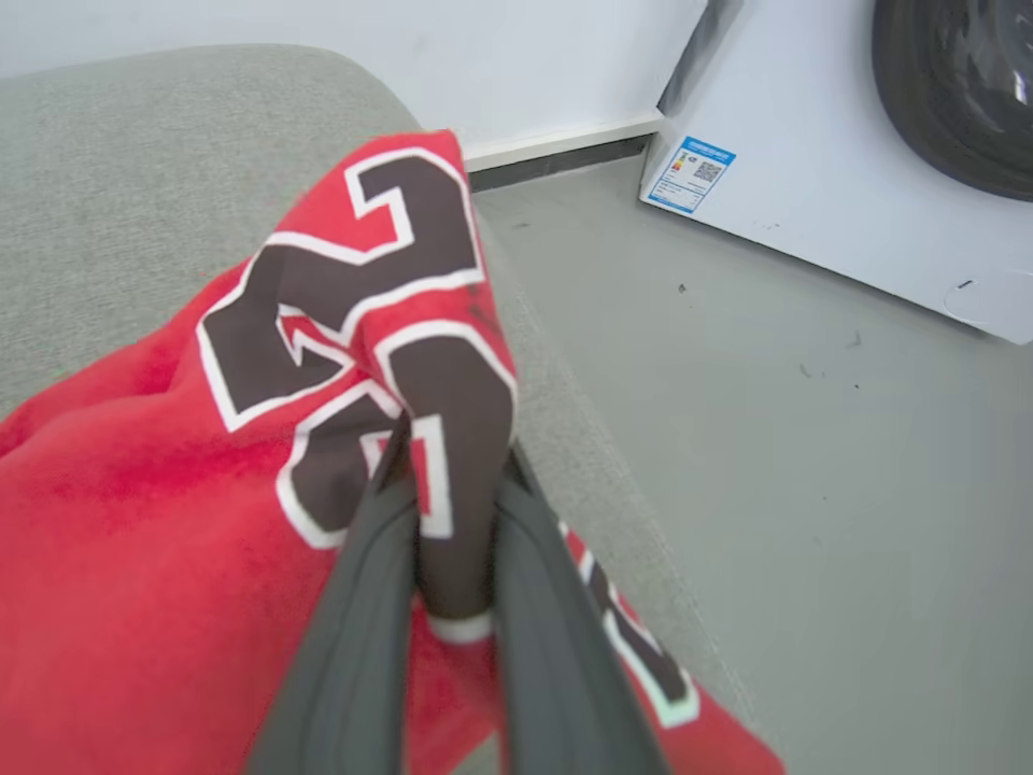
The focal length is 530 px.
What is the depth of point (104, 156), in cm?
25.1
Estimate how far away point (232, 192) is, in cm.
25.2
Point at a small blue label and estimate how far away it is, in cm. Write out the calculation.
Pixel: (697, 163)
Edge pixels: (667, 160), (711, 189)
Apparent span = √((711 − 667)² + (189 − 160)²) = 53 px
Actual span ≈ 7.6 cm
Distance = focal length × actual span / apparent span = 530 × 7.6 / 53 = 76.0 cm
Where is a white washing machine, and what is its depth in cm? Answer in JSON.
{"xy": [899, 138], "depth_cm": 59.5}
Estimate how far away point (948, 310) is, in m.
0.738
